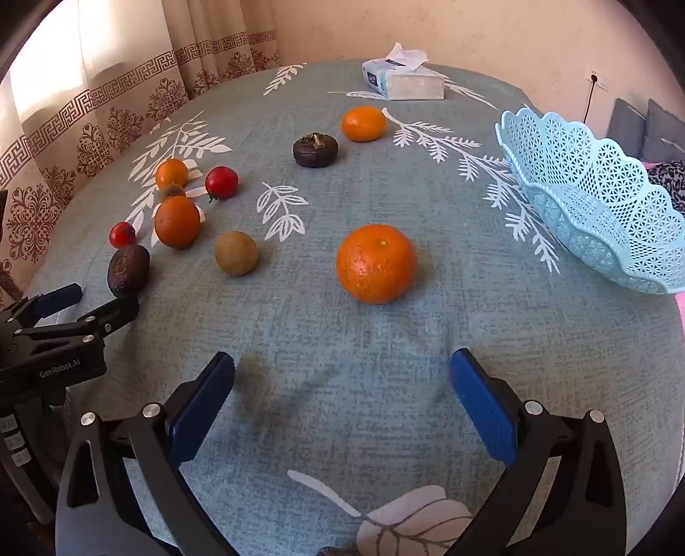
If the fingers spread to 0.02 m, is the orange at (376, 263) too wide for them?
Yep.
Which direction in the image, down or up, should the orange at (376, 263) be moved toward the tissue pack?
Up.
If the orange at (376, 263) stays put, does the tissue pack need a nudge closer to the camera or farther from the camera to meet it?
Closer.
